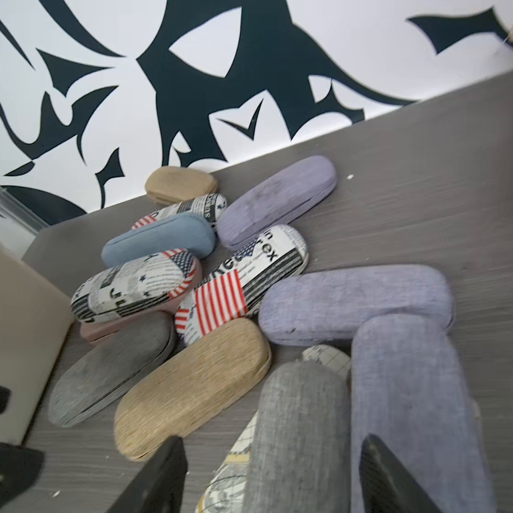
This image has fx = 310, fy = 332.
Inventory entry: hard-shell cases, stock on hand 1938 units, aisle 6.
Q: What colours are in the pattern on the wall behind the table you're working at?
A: The pattern is dark teal and white.
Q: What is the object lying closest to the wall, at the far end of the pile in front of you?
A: A tan case
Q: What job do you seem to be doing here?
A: Picking up or sorting cases
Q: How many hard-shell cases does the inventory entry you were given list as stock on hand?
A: The entry lists 1938 units on hand.
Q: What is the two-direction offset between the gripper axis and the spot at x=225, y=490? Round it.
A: 4 cm left and 12 cm down should do it.
